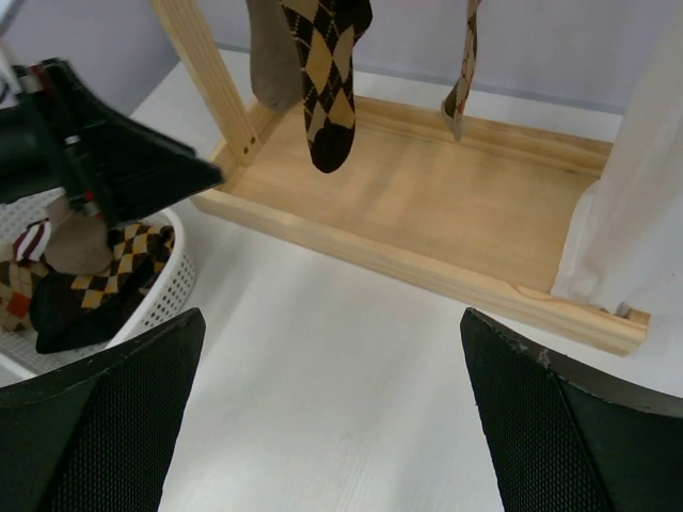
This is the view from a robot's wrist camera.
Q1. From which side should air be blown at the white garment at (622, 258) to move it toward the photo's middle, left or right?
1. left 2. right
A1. 2. right

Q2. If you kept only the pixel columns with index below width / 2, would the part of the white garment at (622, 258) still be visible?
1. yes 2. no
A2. 2. no

